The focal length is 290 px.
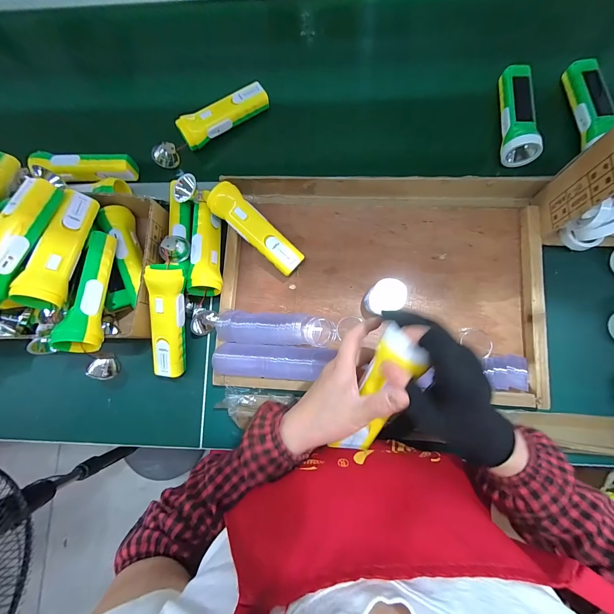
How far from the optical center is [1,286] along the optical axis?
32.6 centimetres

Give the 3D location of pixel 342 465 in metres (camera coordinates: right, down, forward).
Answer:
(0.032, 0.145, 0.262)

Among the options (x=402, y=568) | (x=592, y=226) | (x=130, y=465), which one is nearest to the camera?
(x=402, y=568)

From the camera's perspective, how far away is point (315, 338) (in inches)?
17.10

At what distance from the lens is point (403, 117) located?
578 millimetres

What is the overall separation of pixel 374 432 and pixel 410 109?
1.995 ft

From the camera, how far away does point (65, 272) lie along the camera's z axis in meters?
0.37

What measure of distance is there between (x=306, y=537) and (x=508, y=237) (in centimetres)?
48.8

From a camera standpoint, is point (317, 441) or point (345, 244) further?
point (345, 244)

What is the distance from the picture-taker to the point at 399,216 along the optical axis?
462 mm

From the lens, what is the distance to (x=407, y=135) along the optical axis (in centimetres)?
58.5

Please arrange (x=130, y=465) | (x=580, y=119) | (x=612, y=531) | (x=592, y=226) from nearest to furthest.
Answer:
(x=612, y=531) < (x=592, y=226) < (x=580, y=119) < (x=130, y=465)

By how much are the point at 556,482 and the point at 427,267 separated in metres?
0.30

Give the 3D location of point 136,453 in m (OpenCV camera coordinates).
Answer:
(-0.694, 0.596, 1.163)

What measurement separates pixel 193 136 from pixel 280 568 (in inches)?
22.74

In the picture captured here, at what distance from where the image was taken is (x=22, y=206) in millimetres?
345

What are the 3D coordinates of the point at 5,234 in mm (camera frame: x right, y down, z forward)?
(-355, -86, 337)

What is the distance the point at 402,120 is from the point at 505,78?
0.17 meters

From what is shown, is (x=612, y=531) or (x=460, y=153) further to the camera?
(x=460, y=153)

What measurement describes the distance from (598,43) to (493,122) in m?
0.41

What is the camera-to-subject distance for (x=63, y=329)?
34.0 cm

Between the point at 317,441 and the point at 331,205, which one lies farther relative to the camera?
the point at 331,205

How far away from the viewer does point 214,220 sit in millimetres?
449
